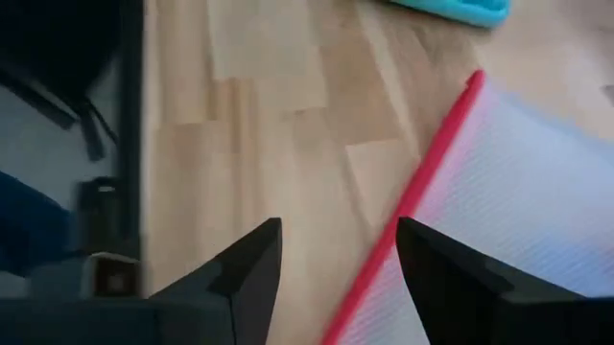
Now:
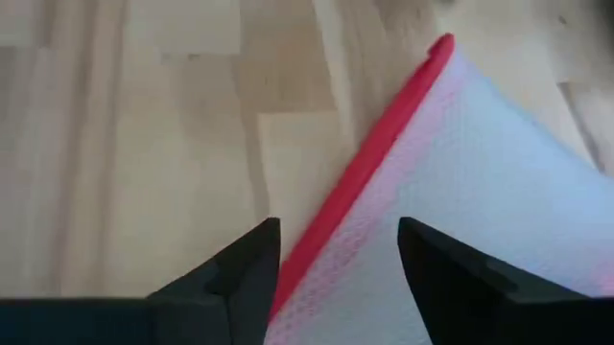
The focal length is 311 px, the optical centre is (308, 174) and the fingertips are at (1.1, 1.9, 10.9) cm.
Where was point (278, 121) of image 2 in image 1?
[360, 149]
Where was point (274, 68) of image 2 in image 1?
[353, 111]
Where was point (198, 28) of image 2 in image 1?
[299, 91]
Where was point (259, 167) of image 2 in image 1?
[351, 182]
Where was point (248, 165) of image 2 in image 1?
[344, 182]
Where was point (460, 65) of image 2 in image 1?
[492, 91]
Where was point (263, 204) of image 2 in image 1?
[357, 208]
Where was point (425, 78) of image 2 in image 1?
[465, 104]
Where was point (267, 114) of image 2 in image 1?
[352, 145]
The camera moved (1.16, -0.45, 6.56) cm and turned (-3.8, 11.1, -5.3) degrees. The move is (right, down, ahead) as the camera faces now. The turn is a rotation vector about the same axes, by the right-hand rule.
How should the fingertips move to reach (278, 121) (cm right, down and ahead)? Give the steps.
In image 1: (360, 149)
Lens distortion: small
Corrected for the turn = (360, 149) rotated by (3.8, -11.1, 5.3) degrees = (303, 131)
Shift in x = 303 − 278 = 25 px
Pixels from centre = 303 − 308 = -5 px
Depth = (focal length × move right − pixels from centre × move ahead) ÷ shift = (311 × 1.16 − (-5) × 6.56) ÷ 25 = (360.76 − (-32.8)) ÷ 25 = 393.56 ÷ 25 = 15.7 cm
Right of the camera = (x − centre x) × depth ÷ focal length = (278 − 308) × 15.7 ÷ 311 = -1.5 cm
Down from the camera = (y − centre y) × depth ÷ focal length = (121 − 174) × 15.7 ÷ 311 = -2.7 cm
Offset = (right, down, depth) − fingertips = (-1.5, -2.7, 15.7) − (1.1, 1.9, 10.9) = (-2.6, -4.6, 4.8) cm
Between the fingers? no
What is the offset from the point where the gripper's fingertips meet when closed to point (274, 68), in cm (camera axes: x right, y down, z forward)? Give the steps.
In image 1: (353, 111)
Lens distortion: small
Corrected for the turn = (353, 111) rotated by (3.8, -11.1, 5.3) degrees = (299, 92)
Shift in x = 299 − 274 = 25 px
Pixels from centre = 299 − 308 = -9 px
Depth = (focal length × move right − pixels from centre × move ahead) ÷ shift = (311 × 1.16 − (-9) × 6.56) ÷ 25 = (360.76 − (-59.04)) ÷ 25 = 419.8 ÷ 25 = 16.8 cm
Right of the camera = (x − centre x) × depth ÷ focal length = (274 − 308) × 16.8 ÷ 311 = -1.8 cm
Down from the camera = (y − centre y) × depth ÷ focal length = (68 − 174) × 16.8 ÷ 311 = -5.7 cm
Offset = (right, down, depth) − fingertips = (-1.8, -5.7, 16.8) − (1.1, 1.9, 10.9) = (-2.9, -7.6, 5.9) cm
Between the fingers? no
